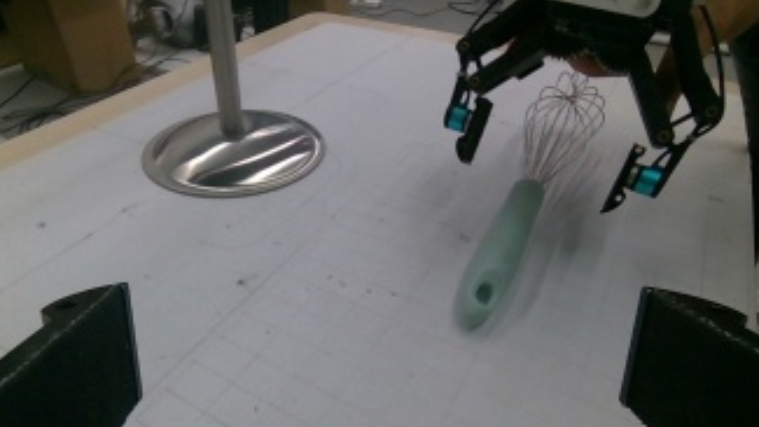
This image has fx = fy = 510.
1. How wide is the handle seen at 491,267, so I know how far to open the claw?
Probably around 2.6 cm.
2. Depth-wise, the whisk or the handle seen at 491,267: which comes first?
I'd say the handle.
